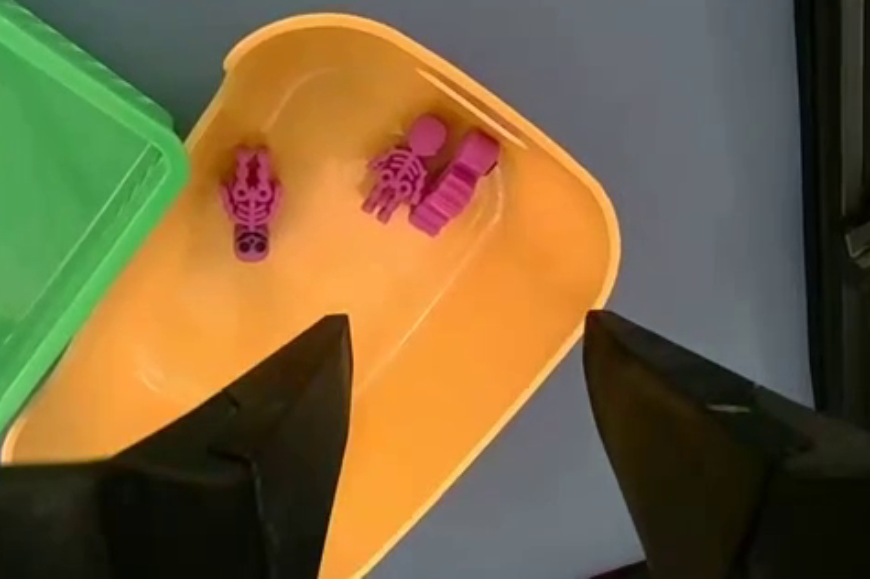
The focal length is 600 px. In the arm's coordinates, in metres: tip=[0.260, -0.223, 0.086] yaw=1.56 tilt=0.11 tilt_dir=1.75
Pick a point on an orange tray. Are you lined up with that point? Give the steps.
Orange tray: pixel (467, 301)
Spot straight below the gripper: (416, 222)
Offset right in the image ≈ 0.017 m
Offset up in the image ≈ -0.027 m
Image right, in the arm's axes = (cos(yaw), sin(yaw)) = (cos(1.56), sin(1.56)) = (0.011, 1.000)
Image up, in the arm's axes = (-sin(yaw), cos(yaw)) = (-1.000, 0.011)
Move = offset right × image right + offset up × image up = 0.017 × (0.011, 1.000) + (-0.027) × (-1.000, 0.011) = (0.027, 0.017) m
New position = tip + move = (0.260, -0.223) + (0.027, 0.017) = (0.287, -0.206) m
Length of the move = √(0.027² + 0.017²) = 0.032 m
Lined up (within 0.02 m)? 0.032 ≥ 0.02, so no
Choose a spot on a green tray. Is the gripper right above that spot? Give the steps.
Green tray: pixel (6, 163)
Spot straight below the gripper: (416, 222)
Offset right in the image ≈ -0.119 m
Offset up in the image ≈ 0.019 m
Image right, in the arm's axes = (cos(yaw), sin(yaw)) = (cos(1.56), sin(1.56)) = (0.011, 1.000)
Image up, in the arm's axes = (-sin(yaw), cos(yaw)) = (-1.000, 0.011)
Move = offset right × image right + offset up × image up = -0.119 × (0.011, 1.000) + 0.019 × (-1.000, 0.011) = (-0.020, -0.119) m
New position = tip + move = (0.260, -0.223) + (-0.020, -0.119) = (0.240, -0.342) m
Length of the move = √((-0.020)² + (-0.119)²) = 0.121 m
Lined up (within 0.02 m)? 0.121 ≥ 0.02, so no
